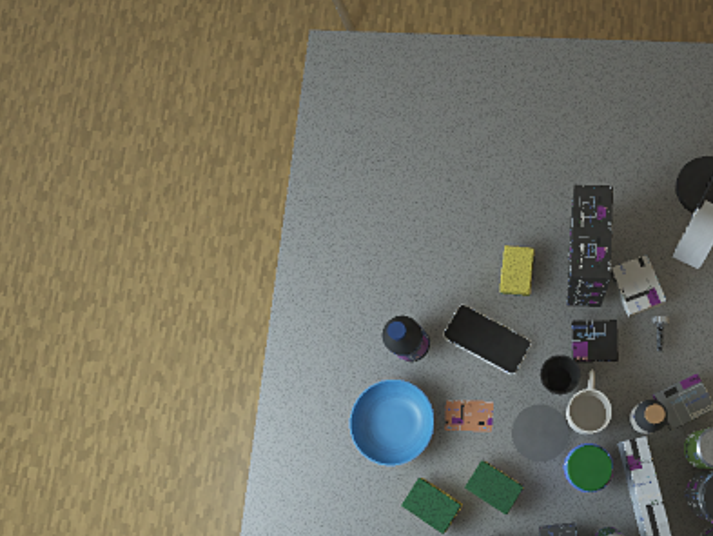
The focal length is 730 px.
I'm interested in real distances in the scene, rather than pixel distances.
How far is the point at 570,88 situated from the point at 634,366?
556mm

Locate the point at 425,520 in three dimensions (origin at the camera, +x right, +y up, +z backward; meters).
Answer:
(0.117, -0.434, -1.230)

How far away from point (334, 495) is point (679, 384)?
642mm

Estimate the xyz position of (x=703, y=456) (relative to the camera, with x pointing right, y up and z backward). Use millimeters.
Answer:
(541, -297, -1059)

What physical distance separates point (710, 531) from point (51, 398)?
6.080ft

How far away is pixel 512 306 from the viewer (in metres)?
1.322

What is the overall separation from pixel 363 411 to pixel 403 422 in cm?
7.4

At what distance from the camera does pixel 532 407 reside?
1.261 m

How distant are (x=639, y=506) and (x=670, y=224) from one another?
52.1cm

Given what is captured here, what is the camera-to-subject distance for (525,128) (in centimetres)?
140.7

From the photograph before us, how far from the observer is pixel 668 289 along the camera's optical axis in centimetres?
125.6

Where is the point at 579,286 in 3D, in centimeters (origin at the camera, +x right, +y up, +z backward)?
(36.0, -2.9, -114.8)

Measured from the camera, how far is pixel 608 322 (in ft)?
4.085

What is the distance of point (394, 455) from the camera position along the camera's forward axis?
4.243ft

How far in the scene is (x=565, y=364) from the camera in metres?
1.235

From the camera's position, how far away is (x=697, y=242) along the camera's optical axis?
3.624ft

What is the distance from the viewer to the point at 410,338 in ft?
4.058
